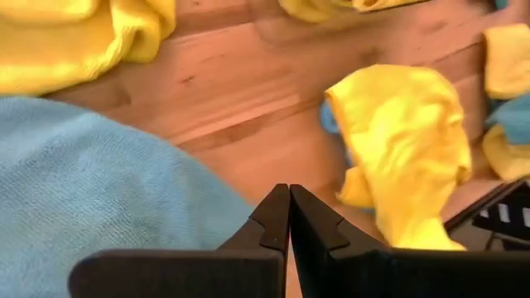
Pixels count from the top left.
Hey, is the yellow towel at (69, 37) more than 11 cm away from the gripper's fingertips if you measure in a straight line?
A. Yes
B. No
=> A
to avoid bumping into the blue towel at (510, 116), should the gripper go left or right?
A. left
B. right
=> A
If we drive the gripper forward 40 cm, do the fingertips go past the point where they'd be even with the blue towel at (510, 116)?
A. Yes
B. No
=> A
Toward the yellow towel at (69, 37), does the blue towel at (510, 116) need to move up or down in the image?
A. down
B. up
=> B
